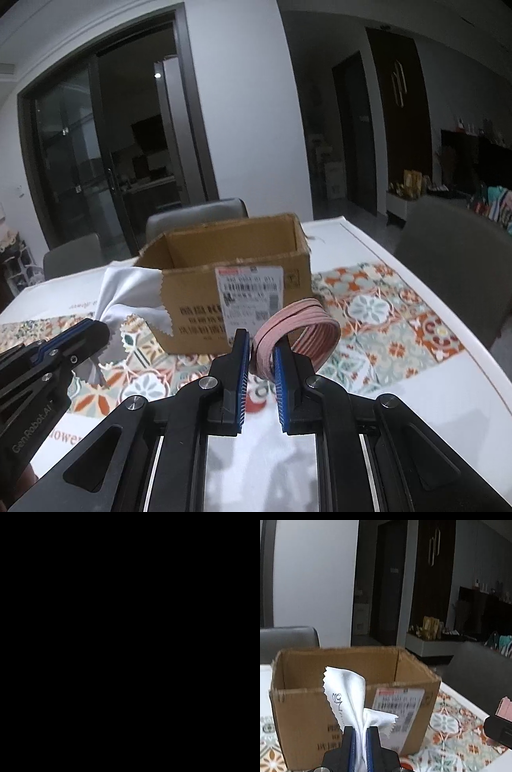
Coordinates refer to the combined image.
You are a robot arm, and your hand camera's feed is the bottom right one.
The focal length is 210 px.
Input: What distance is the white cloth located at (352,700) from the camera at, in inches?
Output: 5.6 in
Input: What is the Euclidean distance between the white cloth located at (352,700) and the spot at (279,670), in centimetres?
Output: 21.2 cm
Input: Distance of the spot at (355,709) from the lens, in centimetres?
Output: 13.5 cm
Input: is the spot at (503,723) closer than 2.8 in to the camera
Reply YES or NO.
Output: NO
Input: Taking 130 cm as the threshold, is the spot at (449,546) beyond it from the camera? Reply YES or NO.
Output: YES
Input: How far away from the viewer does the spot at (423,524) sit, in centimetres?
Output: 241.8 cm
